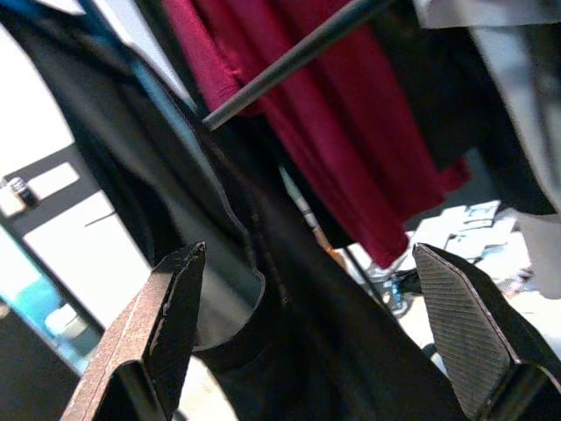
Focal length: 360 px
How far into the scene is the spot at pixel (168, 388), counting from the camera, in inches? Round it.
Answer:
The depth is 3 inches.
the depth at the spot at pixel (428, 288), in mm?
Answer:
That's 106 millimeters.
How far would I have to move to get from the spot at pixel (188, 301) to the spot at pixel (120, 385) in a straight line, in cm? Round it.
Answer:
About 3 centimeters.
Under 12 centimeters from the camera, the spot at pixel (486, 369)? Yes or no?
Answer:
yes
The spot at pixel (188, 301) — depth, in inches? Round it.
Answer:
I'd say 4 inches.
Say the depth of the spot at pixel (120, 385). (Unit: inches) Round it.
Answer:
About 3 inches.
